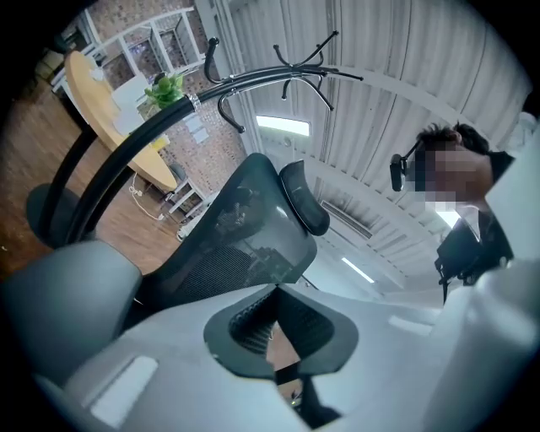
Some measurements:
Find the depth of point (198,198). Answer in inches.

102.8 in

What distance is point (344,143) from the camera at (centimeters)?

171.9 cm

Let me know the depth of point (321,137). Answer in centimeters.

192.9 cm

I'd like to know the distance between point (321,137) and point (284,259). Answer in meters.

2.305 m

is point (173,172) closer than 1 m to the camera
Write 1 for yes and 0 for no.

0

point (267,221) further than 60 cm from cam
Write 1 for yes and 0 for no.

0

